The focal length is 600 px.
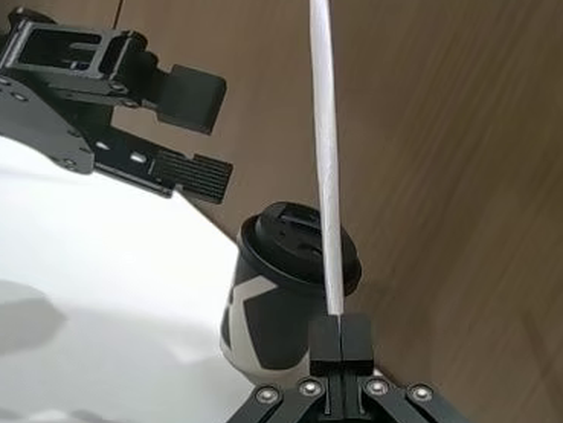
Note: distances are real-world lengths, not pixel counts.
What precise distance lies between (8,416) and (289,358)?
0.180m

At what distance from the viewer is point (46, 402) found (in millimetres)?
355

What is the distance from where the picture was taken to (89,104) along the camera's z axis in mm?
233

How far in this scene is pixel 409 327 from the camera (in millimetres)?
471

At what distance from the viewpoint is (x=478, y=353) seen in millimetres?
434

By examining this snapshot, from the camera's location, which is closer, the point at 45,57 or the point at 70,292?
the point at 45,57

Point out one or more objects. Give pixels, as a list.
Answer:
- straw [328, 138]

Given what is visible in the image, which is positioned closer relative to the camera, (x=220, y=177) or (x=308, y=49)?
(x=220, y=177)

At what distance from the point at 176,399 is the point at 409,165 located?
0.774 feet

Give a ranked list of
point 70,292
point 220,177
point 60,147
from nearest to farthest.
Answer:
point 60,147 < point 220,177 < point 70,292

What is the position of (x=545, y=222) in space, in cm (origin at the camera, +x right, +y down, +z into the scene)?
(17.4, 0.7, 39.0)

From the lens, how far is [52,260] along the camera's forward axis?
1.531ft

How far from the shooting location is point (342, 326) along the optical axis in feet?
0.543

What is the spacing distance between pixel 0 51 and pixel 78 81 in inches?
1.90

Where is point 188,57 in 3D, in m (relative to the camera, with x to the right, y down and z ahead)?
(-0.095, -0.157, 0.611)

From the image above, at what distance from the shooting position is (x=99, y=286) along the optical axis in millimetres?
460

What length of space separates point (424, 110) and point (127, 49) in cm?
29.3

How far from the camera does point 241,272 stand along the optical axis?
408mm
